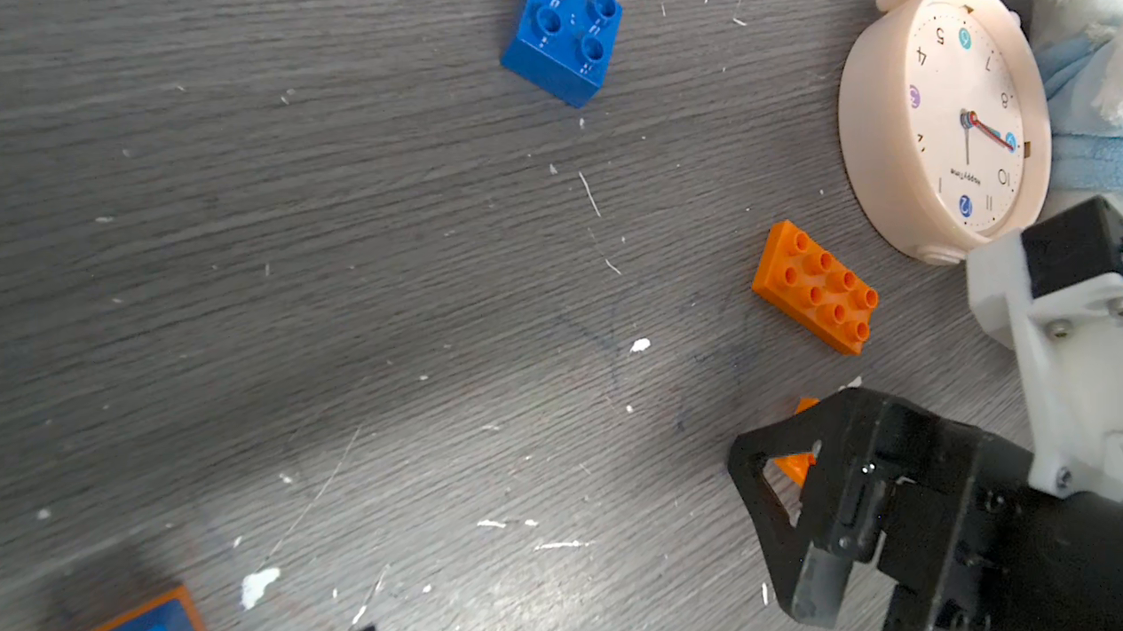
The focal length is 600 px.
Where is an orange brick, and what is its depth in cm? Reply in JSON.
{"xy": [803, 281], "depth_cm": 26.1}
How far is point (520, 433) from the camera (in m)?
0.20
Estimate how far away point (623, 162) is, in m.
0.23
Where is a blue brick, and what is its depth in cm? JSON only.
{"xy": [567, 26], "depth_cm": 20.0}
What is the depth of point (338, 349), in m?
0.18
